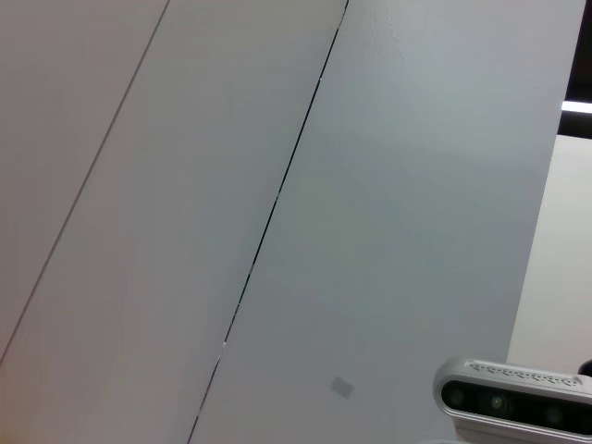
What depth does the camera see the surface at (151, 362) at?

27.6 in.

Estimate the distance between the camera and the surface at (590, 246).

66.7 in.

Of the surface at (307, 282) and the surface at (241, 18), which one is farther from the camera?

The surface at (307, 282).

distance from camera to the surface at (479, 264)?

32.6 in.

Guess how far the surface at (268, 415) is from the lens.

32.0 in.

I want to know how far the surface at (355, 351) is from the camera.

32.2 in.

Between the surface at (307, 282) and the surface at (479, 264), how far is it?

10.1 in.

